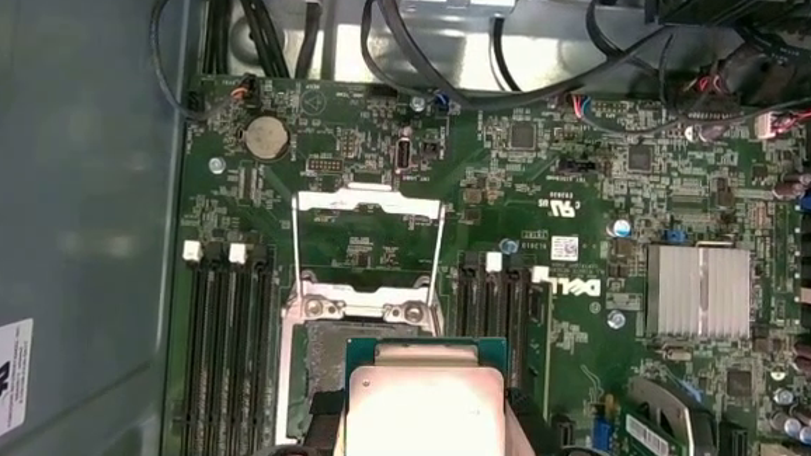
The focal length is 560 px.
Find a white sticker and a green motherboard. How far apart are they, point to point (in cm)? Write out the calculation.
White sticker: at (7, 383), depth ≈ 15.0 cm
Green motherboard: at (556, 236), depth ≈ 26.7 cm
Difference in the image plane ≈ 18.6 cm
Depth difference = 26.7 − 15.0 = 11.7 cm
Distance = √(difference in the image plane² + depth difference²) = √(18.6² + 11.7²) = 22.0 cm
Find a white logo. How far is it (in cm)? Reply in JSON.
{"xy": [578, 286], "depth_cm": 26.6}
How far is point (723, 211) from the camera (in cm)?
27.0
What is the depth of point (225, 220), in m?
0.264
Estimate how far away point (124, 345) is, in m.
0.220
